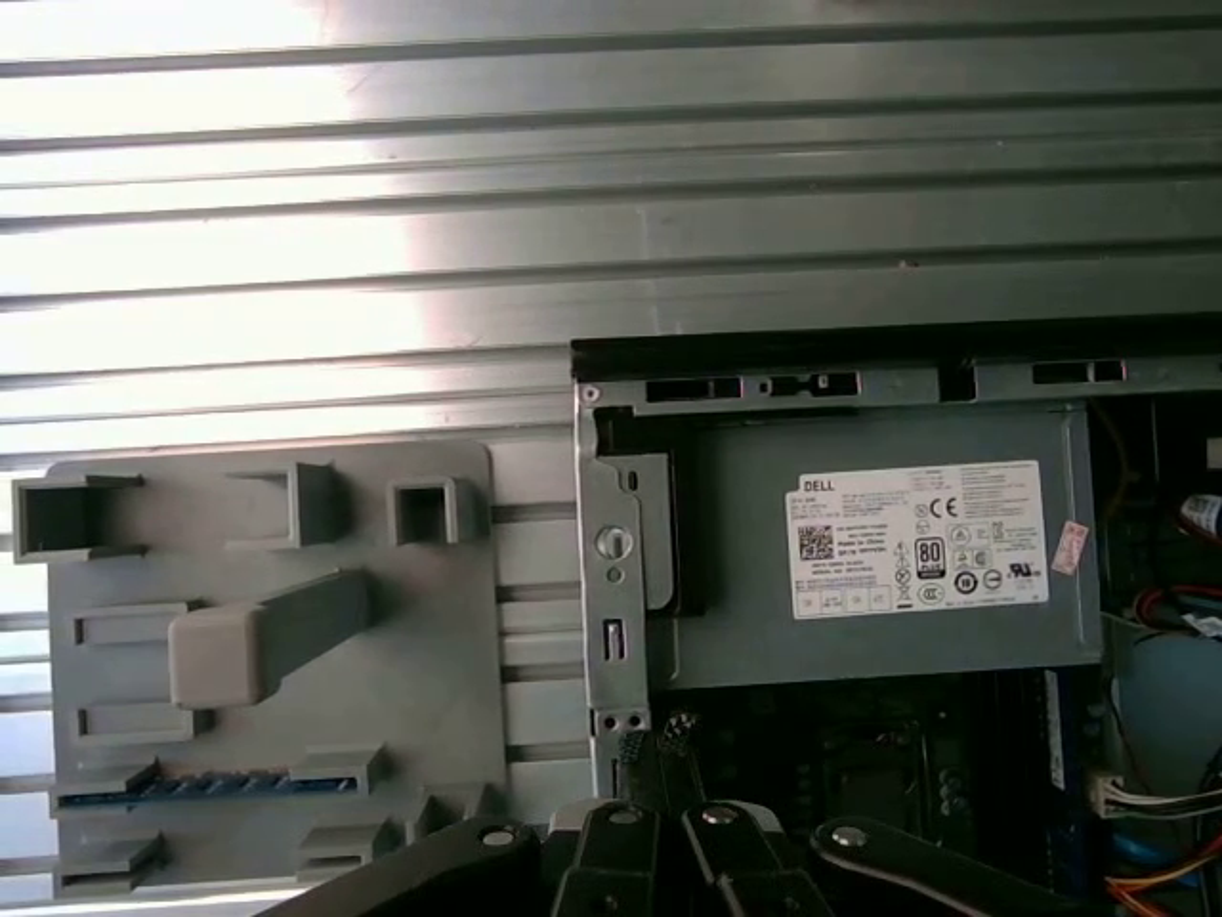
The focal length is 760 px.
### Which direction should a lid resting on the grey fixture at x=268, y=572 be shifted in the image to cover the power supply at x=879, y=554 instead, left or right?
right

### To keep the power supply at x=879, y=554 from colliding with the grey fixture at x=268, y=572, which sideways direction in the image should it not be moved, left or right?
left

